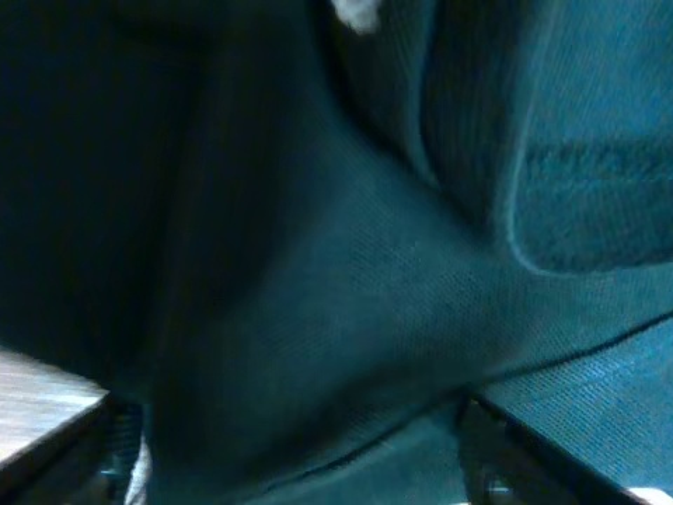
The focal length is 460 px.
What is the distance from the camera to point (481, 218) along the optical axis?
9.1 cm

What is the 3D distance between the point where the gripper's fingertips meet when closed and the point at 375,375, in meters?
0.020

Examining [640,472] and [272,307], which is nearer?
[272,307]

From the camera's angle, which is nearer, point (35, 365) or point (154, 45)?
point (154, 45)

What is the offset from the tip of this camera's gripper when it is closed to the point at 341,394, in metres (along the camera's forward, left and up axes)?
(0.010, -0.009, 0.001)

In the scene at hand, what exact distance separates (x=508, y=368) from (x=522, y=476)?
0.038 meters

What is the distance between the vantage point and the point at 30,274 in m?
0.090

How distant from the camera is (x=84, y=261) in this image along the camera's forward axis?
0.090m

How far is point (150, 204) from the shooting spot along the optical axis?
88 millimetres

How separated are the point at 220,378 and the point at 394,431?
4.4 centimetres

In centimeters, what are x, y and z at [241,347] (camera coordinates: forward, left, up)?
(9.7, 2.1, -2.0)

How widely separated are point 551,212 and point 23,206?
0.105 m

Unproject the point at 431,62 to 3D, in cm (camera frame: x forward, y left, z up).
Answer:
(8.0, -1.6, 3.3)

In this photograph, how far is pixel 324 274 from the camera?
92 millimetres

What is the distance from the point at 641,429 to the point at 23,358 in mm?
151

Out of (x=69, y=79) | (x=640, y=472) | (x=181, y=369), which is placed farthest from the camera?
(x=640, y=472)

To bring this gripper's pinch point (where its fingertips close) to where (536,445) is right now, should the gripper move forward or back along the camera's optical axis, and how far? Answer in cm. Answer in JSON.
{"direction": "back", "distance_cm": 2.2}

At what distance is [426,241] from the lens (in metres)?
0.093

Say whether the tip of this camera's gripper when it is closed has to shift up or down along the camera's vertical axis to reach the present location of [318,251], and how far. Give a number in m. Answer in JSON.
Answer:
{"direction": "up", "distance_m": 0.034}

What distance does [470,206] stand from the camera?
0.090m

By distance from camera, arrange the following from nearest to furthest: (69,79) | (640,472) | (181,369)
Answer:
(69,79), (181,369), (640,472)

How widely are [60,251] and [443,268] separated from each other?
7.8 cm

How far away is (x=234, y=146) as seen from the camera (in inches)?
3.27

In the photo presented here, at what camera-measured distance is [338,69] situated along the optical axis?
0.259 ft

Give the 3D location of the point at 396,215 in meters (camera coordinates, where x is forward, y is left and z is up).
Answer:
(0.090, -0.011, 0.007)

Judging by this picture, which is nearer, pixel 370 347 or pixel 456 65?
pixel 456 65
